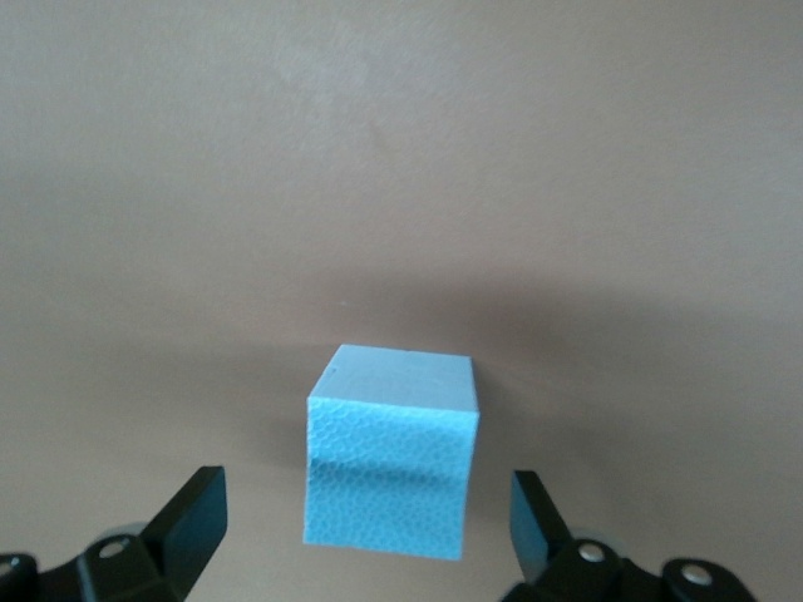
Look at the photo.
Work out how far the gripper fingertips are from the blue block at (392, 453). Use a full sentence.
The blue block at (392, 453) is located 1.2 centimeters from the end effector's fingertips.
